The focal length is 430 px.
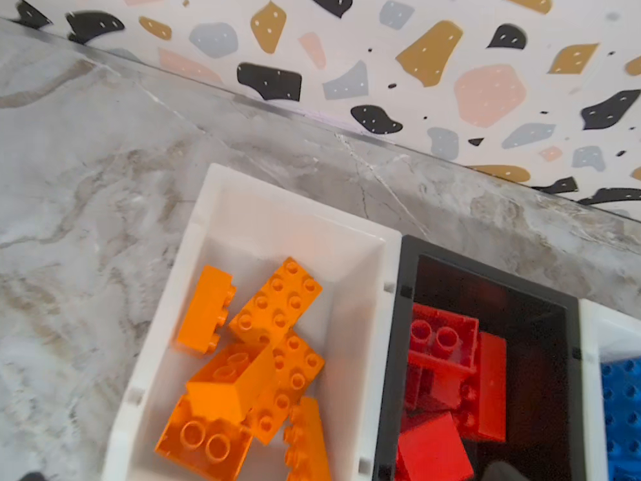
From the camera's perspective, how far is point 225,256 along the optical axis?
0.30 m

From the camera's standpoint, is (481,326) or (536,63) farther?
(536,63)

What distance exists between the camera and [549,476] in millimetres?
258

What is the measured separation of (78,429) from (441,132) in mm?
361

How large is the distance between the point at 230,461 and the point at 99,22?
1.064 ft

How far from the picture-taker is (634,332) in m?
0.30

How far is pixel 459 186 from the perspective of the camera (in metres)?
0.40

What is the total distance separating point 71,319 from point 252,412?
0.415 ft

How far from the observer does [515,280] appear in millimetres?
283

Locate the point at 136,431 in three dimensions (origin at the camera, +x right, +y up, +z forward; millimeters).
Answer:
(-83, -80, 184)

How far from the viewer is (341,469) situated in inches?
8.63

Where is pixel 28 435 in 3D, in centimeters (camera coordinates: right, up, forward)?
(-16.8, -10.5, 22.7)

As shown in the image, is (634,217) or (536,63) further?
(634,217)

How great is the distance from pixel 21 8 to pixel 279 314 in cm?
31.2

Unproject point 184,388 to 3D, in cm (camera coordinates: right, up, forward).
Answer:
(-8.7, -8.8, 26.3)

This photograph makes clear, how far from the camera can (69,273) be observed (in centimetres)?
26.5

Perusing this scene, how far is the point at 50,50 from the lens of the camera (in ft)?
1.04

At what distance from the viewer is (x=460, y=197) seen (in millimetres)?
400

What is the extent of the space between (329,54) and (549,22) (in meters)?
0.15

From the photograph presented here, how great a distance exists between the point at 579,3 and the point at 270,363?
29.0 centimetres

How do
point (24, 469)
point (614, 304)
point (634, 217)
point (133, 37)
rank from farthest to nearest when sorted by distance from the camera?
point (634, 217) > point (614, 304) > point (133, 37) > point (24, 469)

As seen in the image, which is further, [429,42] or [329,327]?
[429,42]

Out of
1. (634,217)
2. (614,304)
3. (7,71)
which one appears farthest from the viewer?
(634,217)
